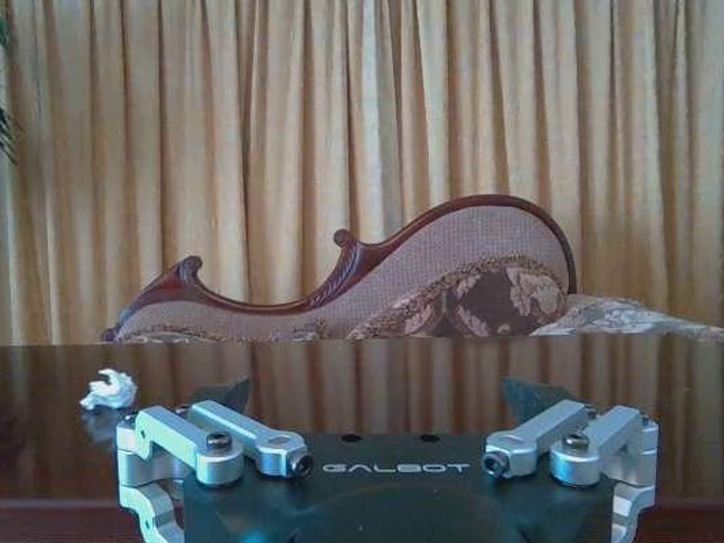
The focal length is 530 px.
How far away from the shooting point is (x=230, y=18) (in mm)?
2356

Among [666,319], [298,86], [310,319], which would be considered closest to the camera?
[666,319]

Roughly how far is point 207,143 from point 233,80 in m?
0.305

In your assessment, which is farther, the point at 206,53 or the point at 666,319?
the point at 206,53

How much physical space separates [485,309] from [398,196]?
3.117 feet

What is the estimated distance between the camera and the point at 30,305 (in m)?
2.465

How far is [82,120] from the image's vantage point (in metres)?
2.418

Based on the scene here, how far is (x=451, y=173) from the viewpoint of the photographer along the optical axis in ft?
7.957

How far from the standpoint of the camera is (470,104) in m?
2.407

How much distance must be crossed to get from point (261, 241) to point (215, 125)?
22.35 inches

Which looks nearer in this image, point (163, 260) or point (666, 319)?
point (666, 319)

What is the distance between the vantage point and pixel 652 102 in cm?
233.5

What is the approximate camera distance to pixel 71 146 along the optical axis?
95.56 inches

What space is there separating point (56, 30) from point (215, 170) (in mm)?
982

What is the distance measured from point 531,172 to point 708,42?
95.3 cm

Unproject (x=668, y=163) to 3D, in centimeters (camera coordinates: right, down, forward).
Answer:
(137.3, -48.2, 238.6)

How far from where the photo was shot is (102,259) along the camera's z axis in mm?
2465

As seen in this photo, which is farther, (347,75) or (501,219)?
(347,75)

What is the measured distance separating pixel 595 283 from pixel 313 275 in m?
1.286

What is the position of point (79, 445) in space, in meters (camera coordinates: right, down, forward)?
(-0.208, 0.129, 0.387)

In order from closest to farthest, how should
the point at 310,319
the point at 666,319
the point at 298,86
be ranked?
the point at 666,319, the point at 310,319, the point at 298,86

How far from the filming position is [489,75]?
2.390 meters

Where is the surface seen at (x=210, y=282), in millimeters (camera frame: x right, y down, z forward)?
(-702, 49, 2455)
